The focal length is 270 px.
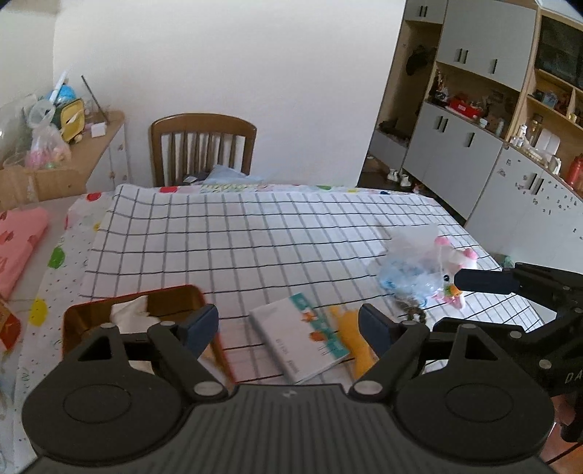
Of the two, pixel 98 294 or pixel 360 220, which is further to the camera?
pixel 360 220

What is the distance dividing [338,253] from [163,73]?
102.4 cm

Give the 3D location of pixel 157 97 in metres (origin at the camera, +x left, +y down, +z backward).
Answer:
(0.561, -0.619, -0.946)

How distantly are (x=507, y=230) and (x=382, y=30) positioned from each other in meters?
1.746

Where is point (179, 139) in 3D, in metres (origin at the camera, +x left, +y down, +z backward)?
(0.483, -0.458, -1.084)

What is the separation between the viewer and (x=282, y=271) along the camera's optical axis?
450 millimetres

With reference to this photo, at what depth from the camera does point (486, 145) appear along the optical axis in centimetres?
174.0

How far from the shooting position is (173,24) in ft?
2.483

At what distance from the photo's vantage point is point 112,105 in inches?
34.57

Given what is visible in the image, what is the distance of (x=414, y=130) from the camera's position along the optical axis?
2.473m

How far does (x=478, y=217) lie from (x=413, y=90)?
169.5 centimetres

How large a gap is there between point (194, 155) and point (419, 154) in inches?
90.64

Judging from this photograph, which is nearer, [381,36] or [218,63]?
[218,63]

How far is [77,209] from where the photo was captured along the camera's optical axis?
17.78 inches

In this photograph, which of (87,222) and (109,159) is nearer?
(87,222)

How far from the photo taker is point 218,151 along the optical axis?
45.14 inches

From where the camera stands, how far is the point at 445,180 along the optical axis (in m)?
2.237

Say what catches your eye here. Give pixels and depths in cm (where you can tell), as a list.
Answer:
- wooden chair [204, 149]: 113.5 cm
- tissue pack [302, 339]: 32.8 cm
- blurred yellow toy [349, 335]: 34.0 cm
- red tin [175, 295]: 31.4 cm
- clear bag [407, 269]
- checked tablecloth [254, 237]: 50.3 cm
